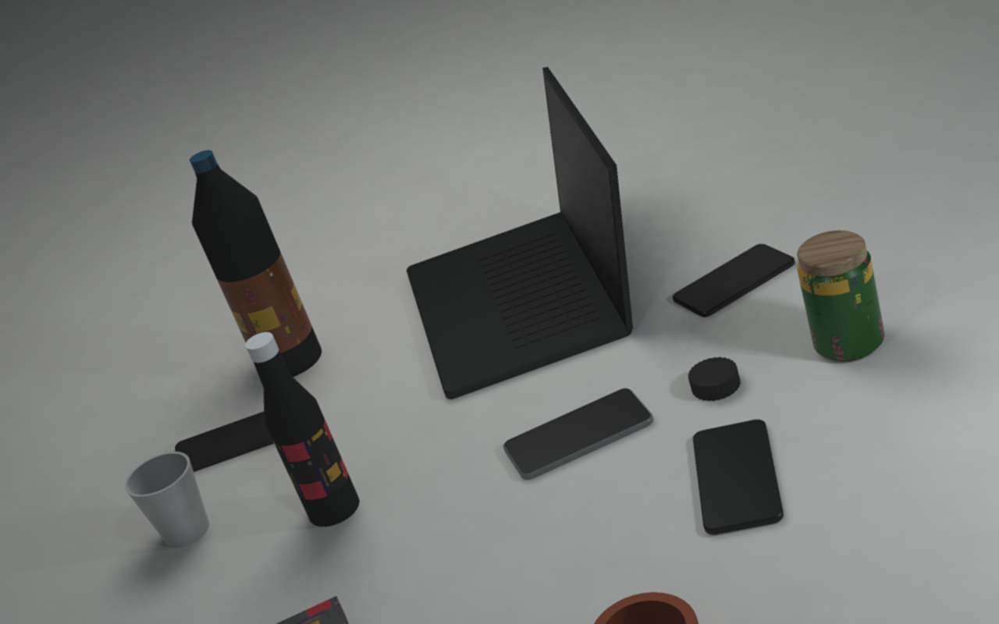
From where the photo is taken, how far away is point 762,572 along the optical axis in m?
1.333

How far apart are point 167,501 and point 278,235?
74.5 cm

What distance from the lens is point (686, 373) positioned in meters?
1.633

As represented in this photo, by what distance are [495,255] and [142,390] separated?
51.5cm

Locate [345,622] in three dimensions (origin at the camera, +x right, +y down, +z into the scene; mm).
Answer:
(-149, 301, 1397)

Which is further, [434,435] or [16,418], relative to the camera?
[16,418]

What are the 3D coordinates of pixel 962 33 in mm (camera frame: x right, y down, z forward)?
(695, -417, 2163)

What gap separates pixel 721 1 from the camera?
2.551 m

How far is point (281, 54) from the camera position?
3005mm

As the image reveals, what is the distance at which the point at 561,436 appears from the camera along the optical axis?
1.586 m

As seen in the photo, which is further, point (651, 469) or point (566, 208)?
point (566, 208)

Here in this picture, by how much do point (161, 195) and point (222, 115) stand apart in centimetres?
31.4

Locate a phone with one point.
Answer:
[577,433]

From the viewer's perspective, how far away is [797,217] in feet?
6.076

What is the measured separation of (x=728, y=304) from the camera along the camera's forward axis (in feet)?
5.656

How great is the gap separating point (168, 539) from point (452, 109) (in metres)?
1.093

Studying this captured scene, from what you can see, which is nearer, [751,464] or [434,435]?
[751,464]

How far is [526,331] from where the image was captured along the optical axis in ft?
5.842
